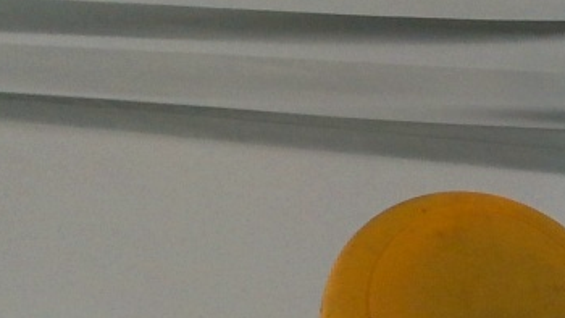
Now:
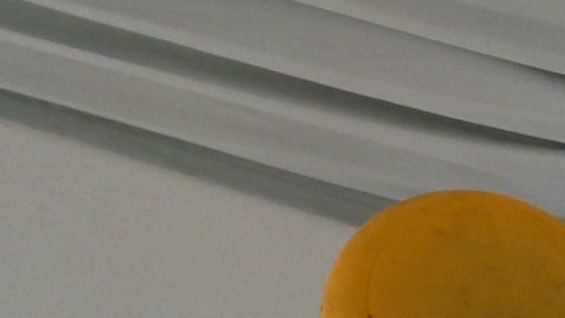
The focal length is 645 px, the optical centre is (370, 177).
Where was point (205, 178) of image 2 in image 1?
[255, 140]
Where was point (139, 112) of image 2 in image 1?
[174, 87]
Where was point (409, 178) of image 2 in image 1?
[459, 96]
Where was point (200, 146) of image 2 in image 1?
[242, 108]
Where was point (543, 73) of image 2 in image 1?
out of view
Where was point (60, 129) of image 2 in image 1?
[106, 122]
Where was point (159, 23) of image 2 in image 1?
out of view
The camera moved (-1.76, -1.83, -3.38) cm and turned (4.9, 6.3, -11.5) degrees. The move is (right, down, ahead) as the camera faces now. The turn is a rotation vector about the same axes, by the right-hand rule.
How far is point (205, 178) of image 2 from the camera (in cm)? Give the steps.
In image 1: (255, 140)
Lens distortion: small
Without the rotation = (255, 140) rotated by (-4.9, -6.3, 11.5) degrees = (185, 165)
Disparity in x = 185 − 205 = -20 px
Pixels from centre = 185 − 370 = -185 px
Depth = (focal length × move right − pixels from centre × move ahead) / disparity = (645 × (-1.76) − (-185) × (-3.38)) / (-20) = (-1135.2 − 625.3) / (-20) = -1760.5 / (-20) = 88.0 cm
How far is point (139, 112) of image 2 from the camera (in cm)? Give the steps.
In image 1: (174, 87)
Lens distortion: small
Without the rotation = (174, 87) rotated by (-4.9, -6.3, 11.5) degrees = (114, 95)
Disparity in x = 114 − 139 = -25 px
Pixels from centre = 114 − 370 = -256 px
Depth = (focal length × move right − pixels from centre × move ahead) / disparity = (645 × (-1.76) − (-256) × (-3.38)) / (-25) = (-1135.2 − 865.28) / (-25) = -2000.48 / (-25) = 80.0 cm
